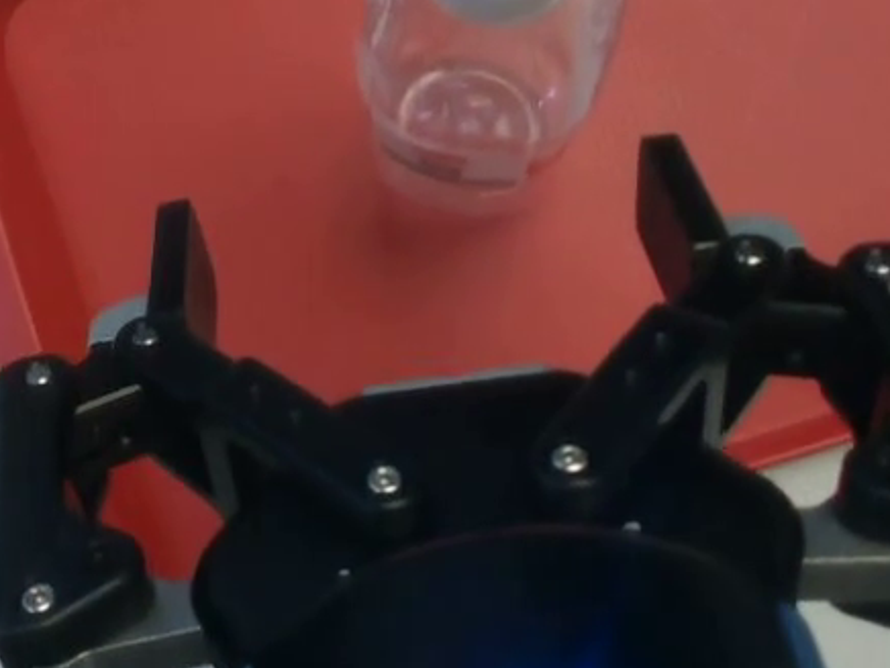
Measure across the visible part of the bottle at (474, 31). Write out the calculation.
True size ≈ 5.6 cm
Endpoints: (363, 22), (613, 44)
Size in the image = sqrt((613 - 363)^2 + (44 - 22)^2) = 251 px
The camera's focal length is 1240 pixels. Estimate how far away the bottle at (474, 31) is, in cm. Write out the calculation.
Depth = focal length * true size / size in the image = 1240 * 5.6 / 251 = 27.7 cm
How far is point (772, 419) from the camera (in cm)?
43.9
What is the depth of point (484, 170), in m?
0.322
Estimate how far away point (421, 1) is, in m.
0.253
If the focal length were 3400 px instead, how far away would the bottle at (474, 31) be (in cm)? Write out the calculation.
Depth = focal length * true size / size in the image = 3400 * 5.6 / 251 = 75.9 cm
